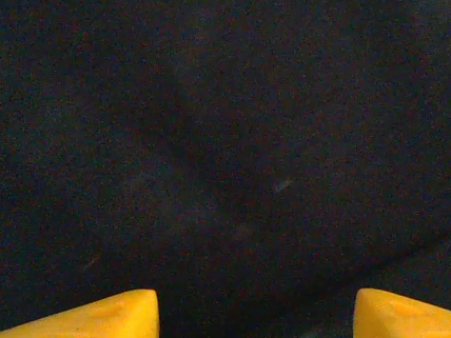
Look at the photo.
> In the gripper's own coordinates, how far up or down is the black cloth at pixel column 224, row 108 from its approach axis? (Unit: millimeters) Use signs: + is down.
-40
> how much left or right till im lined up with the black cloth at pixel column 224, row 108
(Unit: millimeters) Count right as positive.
-8
